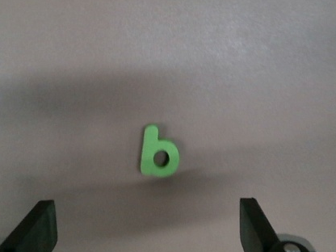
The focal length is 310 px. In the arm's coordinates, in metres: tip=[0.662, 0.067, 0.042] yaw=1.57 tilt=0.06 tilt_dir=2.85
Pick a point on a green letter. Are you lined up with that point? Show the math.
Green letter: at (158, 152)
Going straight down, the gripper lands at: (150, 176)
Offset right in the image ≈ 0.005 m
Offset up in the image ≈ 0.015 m
Image right, in the arm's axes = (cos(yaw), sin(yaw)) = (cos(1.57), sin(1.57)) = (0.001, 1.000)
Image up, in the arm's axes = (-sin(yaw), cos(yaw)) = (-1.000, 0.001)
Move = offset right × image right + offset up × image up = 0.005 × (0.001, 1.000) + 0.015 × (-1.000, 0.001) = (-0.015, 0.005) m
Goal = tip + move = (0.662, 0.067) + (-0.015, 0.005) = (0.647, 0.072) m
Distance to move = √((-0.015)² + 0.005²) = 0.016 m
Lined up (within 0.02 m)? 0.016 < 0.02, so yes
